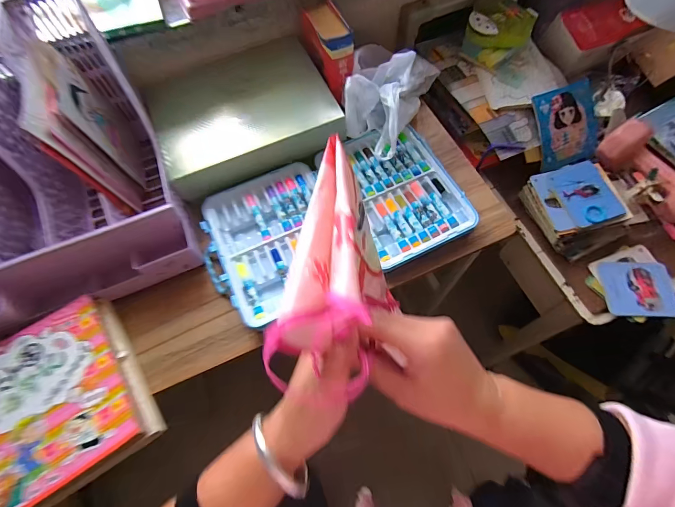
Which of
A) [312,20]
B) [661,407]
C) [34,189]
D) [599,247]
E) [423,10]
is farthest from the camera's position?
[661,407]

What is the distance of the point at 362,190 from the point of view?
23.45 inches

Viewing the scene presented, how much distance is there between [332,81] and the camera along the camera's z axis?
24.49 inches

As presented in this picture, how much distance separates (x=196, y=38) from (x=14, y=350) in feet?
1.759

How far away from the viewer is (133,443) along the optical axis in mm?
436

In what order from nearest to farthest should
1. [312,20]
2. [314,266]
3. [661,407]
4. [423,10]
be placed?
1. [314,266]
2. [312,20]
3. [423,10]
4. [661,407]

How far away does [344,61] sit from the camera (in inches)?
24.18

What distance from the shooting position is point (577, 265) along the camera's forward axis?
0.670 metres

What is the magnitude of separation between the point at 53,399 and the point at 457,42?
3.085 ft

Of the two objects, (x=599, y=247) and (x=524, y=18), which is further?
(x=524, y=18)

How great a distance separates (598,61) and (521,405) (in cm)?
86.3

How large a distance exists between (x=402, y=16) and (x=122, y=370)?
2.642ft

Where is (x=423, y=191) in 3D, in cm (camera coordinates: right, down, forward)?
(14.2, -10.2, 58.8)

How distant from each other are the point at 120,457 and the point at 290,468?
0.299m

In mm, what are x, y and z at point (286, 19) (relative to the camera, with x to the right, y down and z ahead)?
(-86, -398, 609)

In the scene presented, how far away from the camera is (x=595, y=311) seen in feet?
2.101

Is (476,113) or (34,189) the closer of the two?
(34,189)

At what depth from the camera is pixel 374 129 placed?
640 mm

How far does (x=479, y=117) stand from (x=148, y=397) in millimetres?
739

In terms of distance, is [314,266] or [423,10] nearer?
[314,266]

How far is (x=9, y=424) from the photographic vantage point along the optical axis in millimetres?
441

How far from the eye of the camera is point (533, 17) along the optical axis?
738 millimetres

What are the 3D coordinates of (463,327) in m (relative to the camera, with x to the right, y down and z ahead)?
(0.415, 0.242, 1.175)
